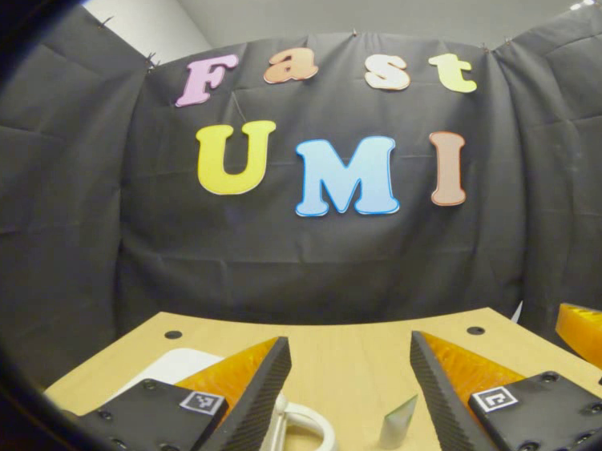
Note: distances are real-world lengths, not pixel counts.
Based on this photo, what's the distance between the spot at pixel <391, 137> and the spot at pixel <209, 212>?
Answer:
Somewhere around 64.1 cm.
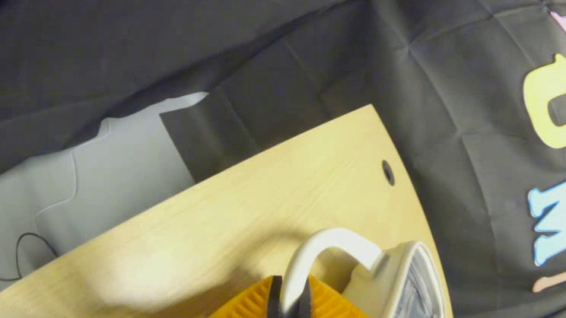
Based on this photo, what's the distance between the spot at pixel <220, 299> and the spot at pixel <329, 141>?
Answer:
Somewhere around 29.9 cm.
